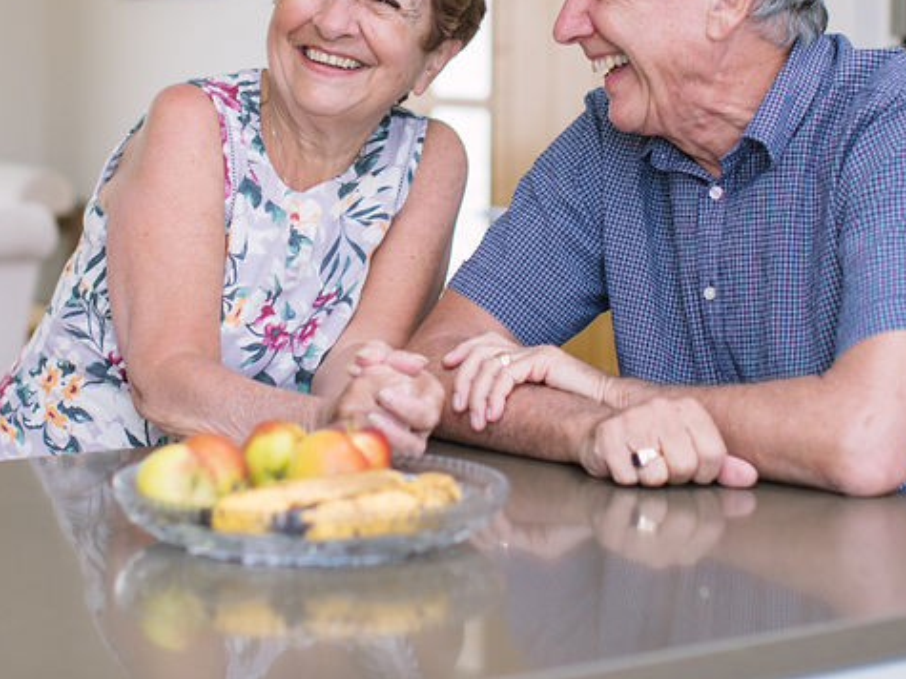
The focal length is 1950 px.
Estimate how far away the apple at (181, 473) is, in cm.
127.7
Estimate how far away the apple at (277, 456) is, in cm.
135.7
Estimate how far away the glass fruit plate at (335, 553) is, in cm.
125.0
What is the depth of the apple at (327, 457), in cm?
134.6
